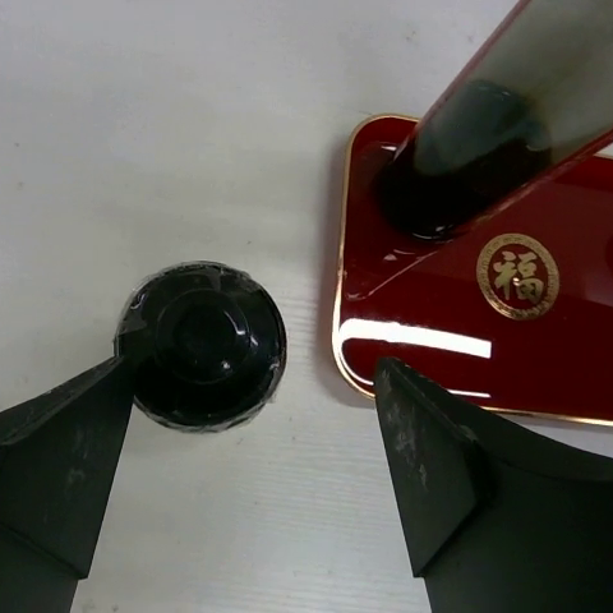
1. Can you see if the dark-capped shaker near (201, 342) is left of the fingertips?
yep
